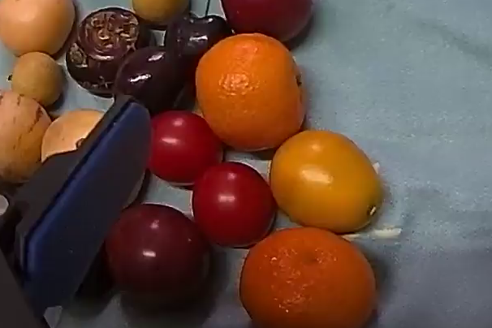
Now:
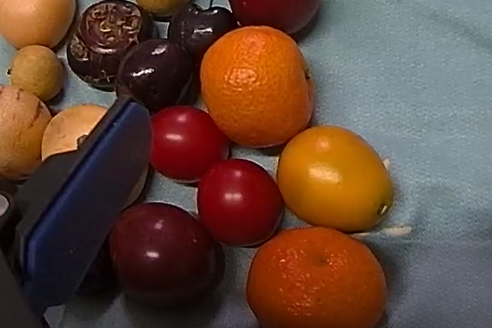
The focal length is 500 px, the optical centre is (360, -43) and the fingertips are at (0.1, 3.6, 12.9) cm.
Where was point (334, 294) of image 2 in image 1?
[323, 292]
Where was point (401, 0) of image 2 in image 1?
[390, 9]
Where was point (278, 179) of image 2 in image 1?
[271, 181]
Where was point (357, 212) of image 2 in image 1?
[347, 213]
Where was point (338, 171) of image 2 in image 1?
[329, 173]
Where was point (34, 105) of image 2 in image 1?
[34, 110]
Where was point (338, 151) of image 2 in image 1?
[330, 154]
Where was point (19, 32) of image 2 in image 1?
[19, 40]
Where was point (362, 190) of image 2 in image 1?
[352, 192]
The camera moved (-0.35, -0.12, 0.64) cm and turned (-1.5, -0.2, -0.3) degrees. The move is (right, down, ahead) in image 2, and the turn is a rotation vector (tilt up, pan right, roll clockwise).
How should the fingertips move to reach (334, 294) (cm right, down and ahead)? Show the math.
In image 1: (323, 292)
Lens distortion: large, but it has little effect on this depth
With the camera's turn undone = (323, 292) rotated by (1.5, 0.2, 0.3) degrees = (324, 273)
Disparity in y = 273 - 294 = -21 px
Pixels from centre = 273 - (-43) = 316 px
Depth = (focal length * move down - pixels from centre * move ahead) / disparity = (500 * (-0.12) - 316 * 0.64) / (-21) = (-60 - 202.24) / (-21) = -262.24 / (-21) = 12.5 cm
Right of the camera ~ -0.8 cm
Down from the camera ~ 10.1 cm
Offset = (right, down, depth) - fingertips = (-0.8, 10.1, 12.5) - (0.1, 3.6, 12.9) = (-0.9, 6.5, -0.4) cm
Between the fingers? no
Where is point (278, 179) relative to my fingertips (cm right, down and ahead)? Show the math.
In image 1: (271, 181)
Lens distortion: too large to triangulate
Estimated depth ~ 16.5 cm
Right of the camera ~ -2.9 cm
Down from the camera ~ 7.9 cm
Offset = (right, down, depth) - fingertips = (-2.9, 7.9, 16.5) - (0.1, 3.6, 12.9) = (-3.0, 4.3, 3.6) cm
Between the fingers? no
